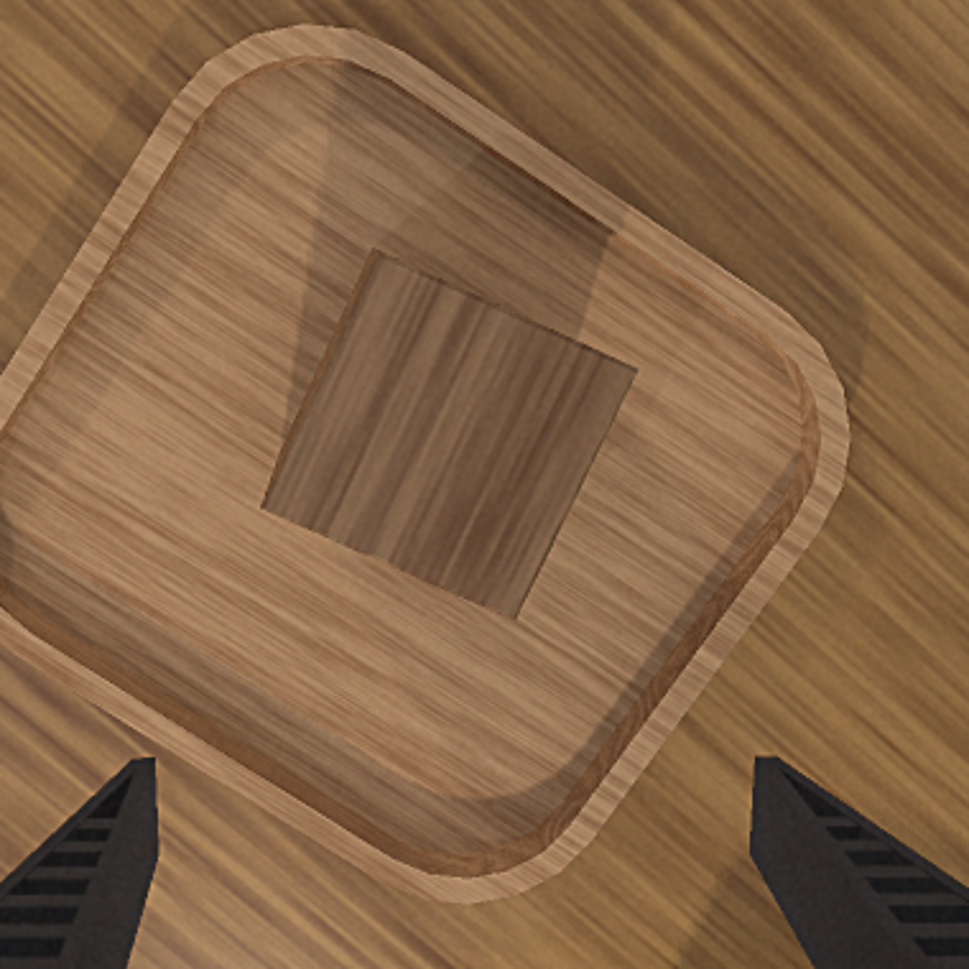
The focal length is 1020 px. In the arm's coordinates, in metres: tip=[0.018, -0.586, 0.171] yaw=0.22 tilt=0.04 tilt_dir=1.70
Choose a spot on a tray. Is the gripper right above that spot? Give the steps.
Tray: at (304, 628)
Where the gripper would land: (405, 529)
Error right in the picture ~ -0.025 m
Error up in the picture ~ -0.046 m
Picture right, in the arm's axes = (cos(yaw), sin(yaw)) = (cos(0.22), sin(0.22)) = (0.976, 0.218)
Picture up, in the arm's axes = (-sin(yaw), cos(yaw)) = (-0.218, 0.976)
Move = error right * picture right + error up * picture up = -0.025 * (0.976, 0.218) + (-0.046) * (-0.218, 0.976) = (-0.014, -0.050) m
Goal = tip + move = (0.018, -0.586) + (-0.014, -0.050) = (0.004, -0.636) m
Length of the move = sqrt((-0.014)**2 + (-0.050)**2) = 0.052 m
Lined up (within 0.02 m)? 0.052 >= 0.02, so no
